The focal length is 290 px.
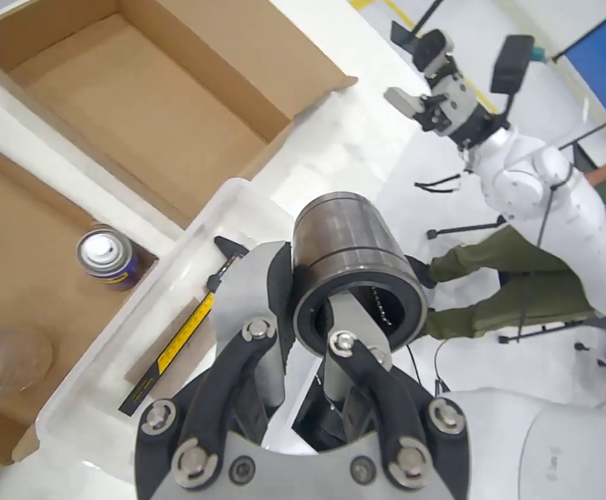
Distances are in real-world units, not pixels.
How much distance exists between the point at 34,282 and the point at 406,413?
0.389 metres

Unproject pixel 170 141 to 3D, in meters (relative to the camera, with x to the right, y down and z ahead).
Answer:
(-0.185, -0.151, 0.406)

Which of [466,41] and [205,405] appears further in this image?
[466,41]

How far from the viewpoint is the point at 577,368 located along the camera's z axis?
1.901 meters

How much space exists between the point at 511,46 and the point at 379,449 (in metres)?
0.415

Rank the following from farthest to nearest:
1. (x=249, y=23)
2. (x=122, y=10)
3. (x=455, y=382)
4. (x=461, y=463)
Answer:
(x=455, y=382) > (x=249, y=23) > (x=122, y=10) > (x=461, y=463)

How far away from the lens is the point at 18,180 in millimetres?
299

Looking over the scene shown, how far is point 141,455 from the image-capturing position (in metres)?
0.063

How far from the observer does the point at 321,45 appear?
1.971 feet

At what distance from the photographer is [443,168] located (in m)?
1.918

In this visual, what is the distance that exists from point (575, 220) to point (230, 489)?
1.772 feet

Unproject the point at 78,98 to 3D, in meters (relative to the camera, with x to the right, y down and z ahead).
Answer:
(-0.291, -0.197, 0.369)

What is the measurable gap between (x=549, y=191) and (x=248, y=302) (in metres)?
0.475

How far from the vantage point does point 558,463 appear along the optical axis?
0.290m

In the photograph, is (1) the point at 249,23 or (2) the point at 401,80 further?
(2) the point at 401,80

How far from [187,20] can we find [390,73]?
0.472 meters

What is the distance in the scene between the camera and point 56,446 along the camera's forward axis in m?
0.198

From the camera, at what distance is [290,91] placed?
17.55 inches

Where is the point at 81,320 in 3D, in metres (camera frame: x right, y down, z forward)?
(-0.243, 0.077, 0.305)

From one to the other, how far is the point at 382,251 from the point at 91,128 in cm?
42.2

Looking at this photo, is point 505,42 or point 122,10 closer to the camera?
point 505,42

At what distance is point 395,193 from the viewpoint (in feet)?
5.430

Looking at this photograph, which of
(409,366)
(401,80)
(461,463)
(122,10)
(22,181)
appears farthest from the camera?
(409,366)
